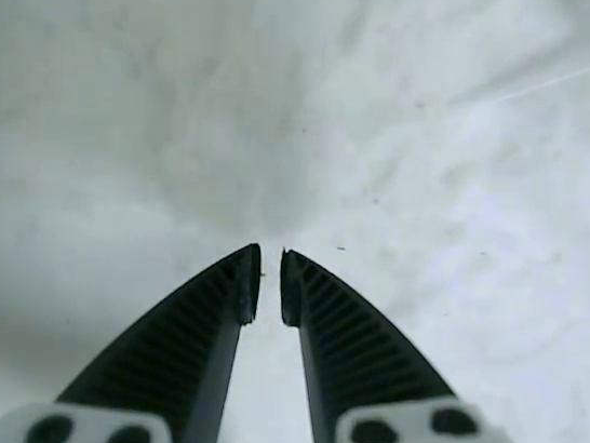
At what distance from the camera does the spot at pixel <503, 354> appear? I need it in mm. A rough figure will do. Digits only. Answer: 150
If I'm looking through this camera, how far away is the spot at pixel <381, 183>? I need it in mm. A rough figure will do. Digits only. Answer: 127
What's the depth of the spot at pixel <172, 407> in this frame? I need it in mm. A rough figure will do. Digits only. Answer: 84
Please report the distance between the lens and the spot at pixel <138, 258>. I need it in mm. A rough figure will do. Digits only. Answer: 141
For this image, determine the depth of the spot at pixel <361, 71>. I need it in mm. A rough figure will do. Digits only. Answer: 114
Give an estimate of the distance between the spot at pixel <138, 258> and the spot at pixel <503, 354>. I need it in mm. A rough figure will do. Digits only. Answer: 113
